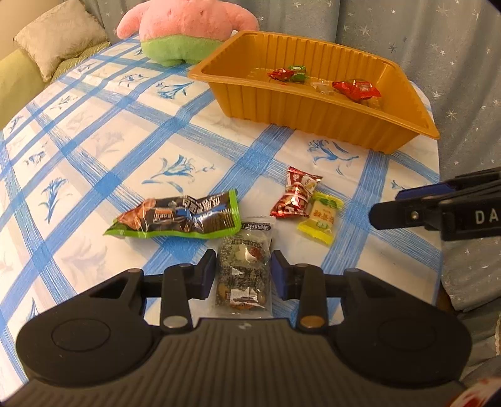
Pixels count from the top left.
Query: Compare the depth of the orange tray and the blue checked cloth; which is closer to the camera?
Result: orange tray
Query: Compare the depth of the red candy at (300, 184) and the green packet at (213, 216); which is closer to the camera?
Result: green packet
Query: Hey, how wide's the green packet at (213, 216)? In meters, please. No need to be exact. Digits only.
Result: 0.03
